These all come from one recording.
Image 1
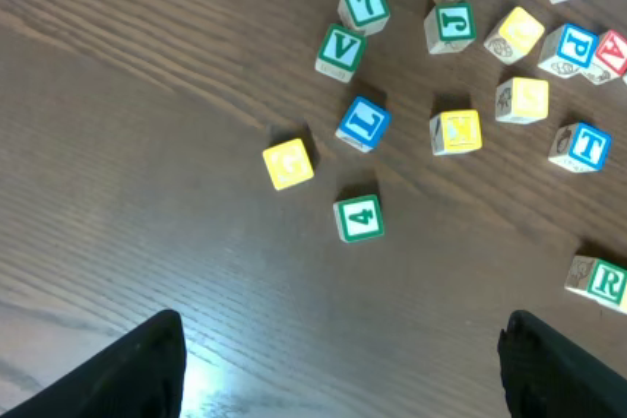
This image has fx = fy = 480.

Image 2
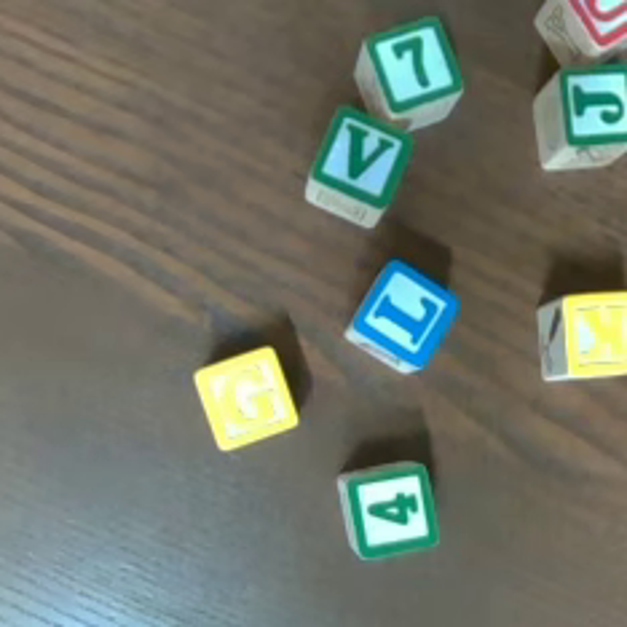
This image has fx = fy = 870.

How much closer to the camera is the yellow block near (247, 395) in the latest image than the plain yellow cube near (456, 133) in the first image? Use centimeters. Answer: 5.4 cm.
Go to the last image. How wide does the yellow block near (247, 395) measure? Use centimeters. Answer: ~3.0 cm.
